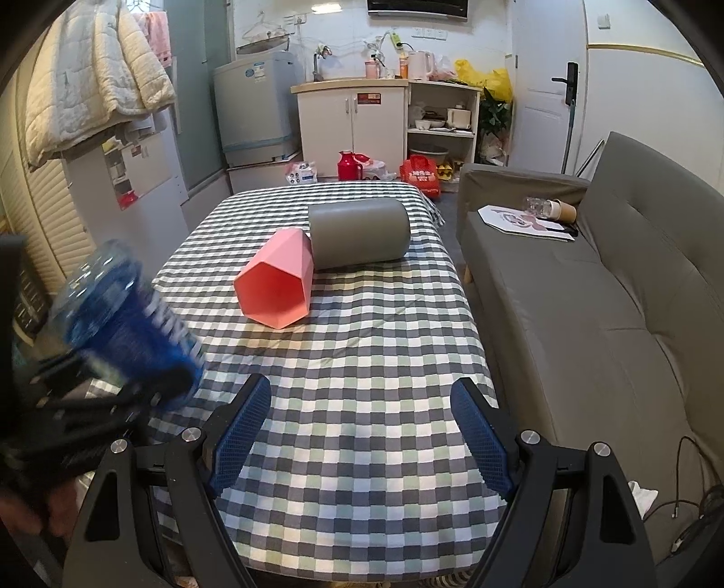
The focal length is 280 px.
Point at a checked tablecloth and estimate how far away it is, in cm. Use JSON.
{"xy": [362, 344], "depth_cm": 22.8}
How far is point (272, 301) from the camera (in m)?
0.234
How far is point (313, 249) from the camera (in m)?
0.269
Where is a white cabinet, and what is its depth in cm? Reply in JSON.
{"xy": [353, 122], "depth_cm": 155.7}
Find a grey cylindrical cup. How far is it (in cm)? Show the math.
Position in the image: (360, 233)
Endpoints: (310, 238), (410, 227)
Size in the image = sqrt((410 - 310)^2 + (238 - 227)^2) = 101 px
Actual size: about 10.2 cm
Depth = focal length * actual size / size in the image = 280 * 10.2 / 101 = 28.3 cm
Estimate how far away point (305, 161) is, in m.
1.755
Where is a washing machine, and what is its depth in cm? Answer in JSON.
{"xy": [258, 109], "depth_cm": 141.9}
